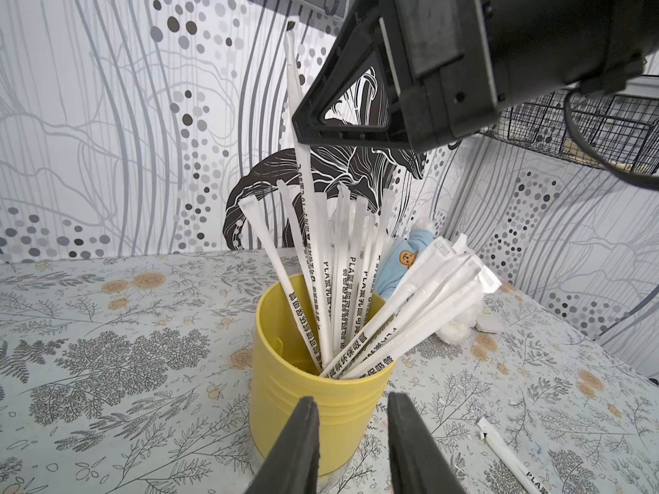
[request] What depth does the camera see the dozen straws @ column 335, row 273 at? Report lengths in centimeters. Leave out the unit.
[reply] 26.0
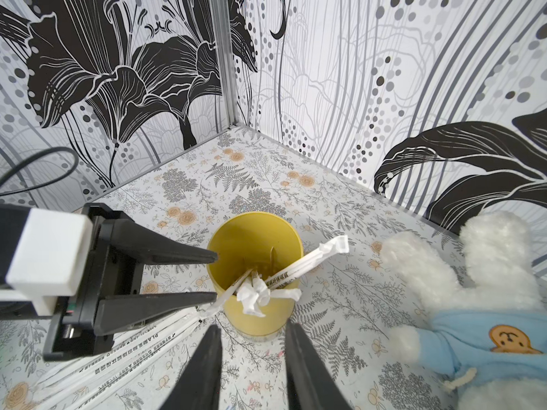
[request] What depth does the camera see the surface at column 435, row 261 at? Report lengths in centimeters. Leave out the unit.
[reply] 36.8
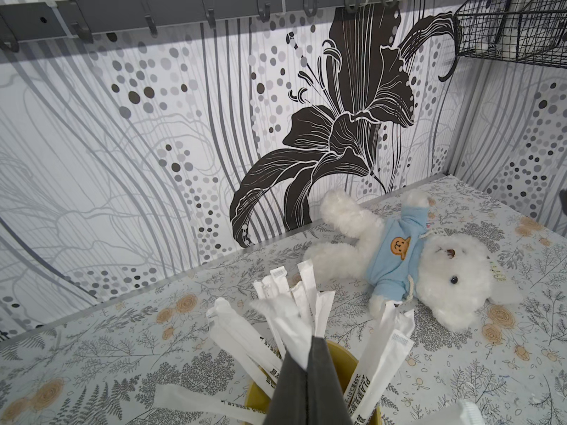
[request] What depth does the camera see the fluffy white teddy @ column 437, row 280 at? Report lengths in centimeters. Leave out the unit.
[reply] 34.8
